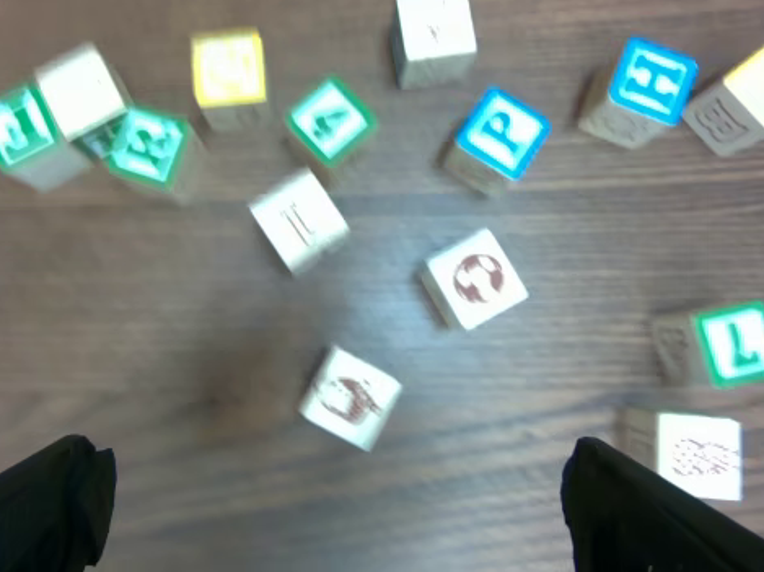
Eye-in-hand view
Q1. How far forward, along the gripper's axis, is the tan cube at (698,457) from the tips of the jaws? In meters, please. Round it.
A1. 0.08

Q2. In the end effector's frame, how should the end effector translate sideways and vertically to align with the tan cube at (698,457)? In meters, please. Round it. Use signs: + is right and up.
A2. (0.15, -0.08)

